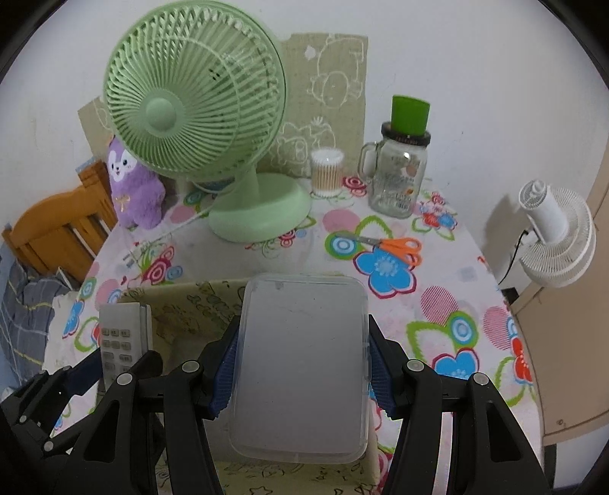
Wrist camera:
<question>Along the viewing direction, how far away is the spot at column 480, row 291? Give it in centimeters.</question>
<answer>Roughly 25.3 centimeters from the viewpoint.</answer>
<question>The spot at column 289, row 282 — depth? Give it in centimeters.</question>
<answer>About 10.4 centimeters.</answer>
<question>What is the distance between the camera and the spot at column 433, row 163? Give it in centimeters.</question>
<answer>That's 42.4 centimeters.</answer>
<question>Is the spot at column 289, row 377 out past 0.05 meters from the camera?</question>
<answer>yes</answer>
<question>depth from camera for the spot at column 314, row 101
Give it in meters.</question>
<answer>0.337 meters, roughly.</answer>
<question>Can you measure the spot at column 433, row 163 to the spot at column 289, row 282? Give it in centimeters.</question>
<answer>Somewhere around 48.7 centimeters.</answer>
